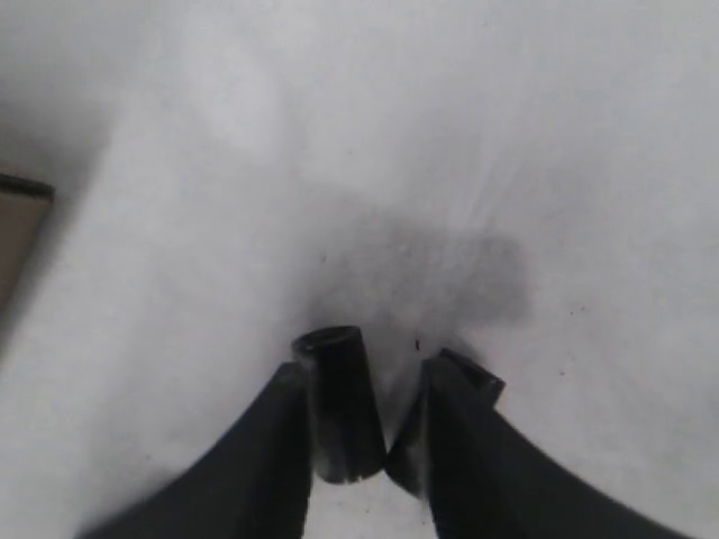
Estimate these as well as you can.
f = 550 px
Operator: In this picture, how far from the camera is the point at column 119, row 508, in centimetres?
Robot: 13.8
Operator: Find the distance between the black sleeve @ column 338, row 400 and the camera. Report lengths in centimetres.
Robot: 12.5
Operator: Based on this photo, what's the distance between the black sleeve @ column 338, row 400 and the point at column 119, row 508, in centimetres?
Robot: 6.3
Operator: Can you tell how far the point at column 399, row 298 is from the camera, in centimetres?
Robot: 14.4
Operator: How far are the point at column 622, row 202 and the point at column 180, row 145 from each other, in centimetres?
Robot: 11.5
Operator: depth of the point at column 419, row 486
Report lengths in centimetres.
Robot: 13.0
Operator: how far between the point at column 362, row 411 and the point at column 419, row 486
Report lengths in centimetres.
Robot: 2.3
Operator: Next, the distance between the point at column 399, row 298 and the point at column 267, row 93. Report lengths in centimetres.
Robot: 6.1
